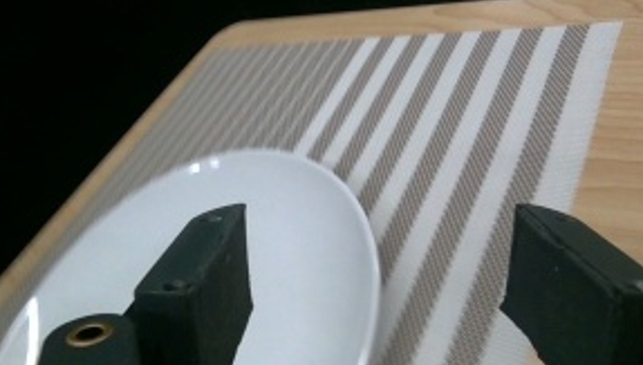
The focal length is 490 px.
Compute the norm of the vector from the spot at pixel (570, 332) to the spot at pixel (402, 202).
[A] 3.0 cm
[B] 14.5 cm
[C] 6.6 cm
[D] 1.4 cm
[B] 14.5 cm
Compute the norm of the vector from the spot at pixel (626, 151) to the spot at pixel (196, 310).
[A] 35.1 cm
[B] 18.6 cm
[B] 18.6 cm
Compute the norm of the vector from the spot at pixel (317, 345) to the spot at pixel (364, 81).
[A] 64.3 cm
[B] 16.7 cm
[C] 32.7 cm
[B] 16.7 cm
Please tell me the depth of the spot at pixel (364, 81) as seen from the camera.
[A] 13.8 cm
[B] 29.7 cm
[B] 29.7 cm
How far does the camera sit from the spot at pixel (317, 345)?
[A] 41.0 cm
[B] 27.9 cm
[C] 19.0 cm
[D] 60.3 cm
[C] 19.0 cm
By how much does the camera's distance to the spot at pixel (402, 202) exceed its distance to the spot at pixel (570, 332)?
[A] 14.4 cm
[B] 24.0 cm
[A] 14.4 cm
Taking 10 cm as the threshold, is the spot at pixel (337, 142) beyond it from the camera?
[A] No
[B] Yes
[B] Yes
If you measured from the camera, would the spot at pixel (626, 151) or the spot at pixel (196, 310) be closer?
[A] the spot at pixel (626, 151)
[B] the spot at pixel (196, 310)
[B] the spot at pixel (196, 310)
